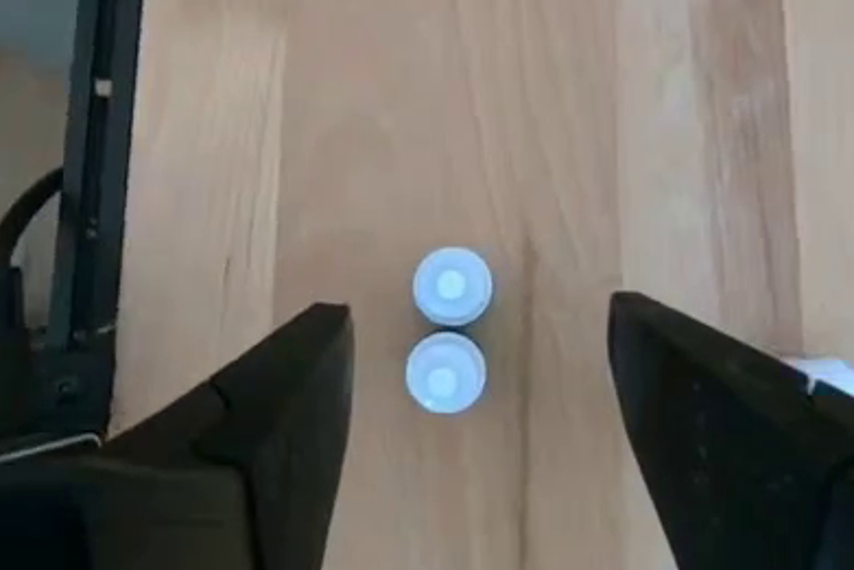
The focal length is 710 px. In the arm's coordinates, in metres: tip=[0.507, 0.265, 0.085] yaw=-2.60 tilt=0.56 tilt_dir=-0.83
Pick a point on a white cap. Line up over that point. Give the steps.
White cap: pixel (453, 289)
Going straight down, the gripper lands at: (492, 321)
Gap right in the picture ≈ -0.008 m
Gap up in the picture ≈ 0.006 m
Picture right, in the arm's axes = (cos(yaw), sin(yaw)) = (cos(-2.60), sin(-2.60)) = (-0.857, -0.516)
Picture up, in the arm's axes = (-sin(yaw), cos(yaw)) = (0.516, -0.857)
Move = gap right · picture right + gap up · picture up = -0.008 · (-0.857, -0.516) + 0.006 · (0.516, -0.857) = (0.010, -0.001) m
Target = tip + move = (0.507, 0.265) + (0.010, -0.001) = (0.517, 0.264) m
Length of the move = √(0.010² + (-0.001)²) = 0.010 m
Already lined up (within 0.02 m)? 0.010 < 0.02, so yes
